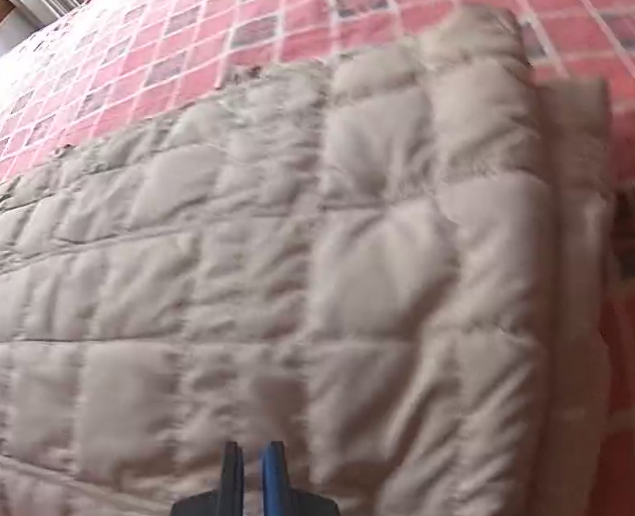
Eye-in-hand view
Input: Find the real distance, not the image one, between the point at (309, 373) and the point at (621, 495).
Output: 12.8 centimeters
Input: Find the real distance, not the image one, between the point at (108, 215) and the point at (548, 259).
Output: 21.2 centimeters
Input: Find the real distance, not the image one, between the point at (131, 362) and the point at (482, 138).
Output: 16.3 centimeters
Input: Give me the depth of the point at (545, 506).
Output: 12.7 centimeters
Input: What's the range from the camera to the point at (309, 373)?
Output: 15.6 centimeters
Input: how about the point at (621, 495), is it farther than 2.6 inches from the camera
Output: yes
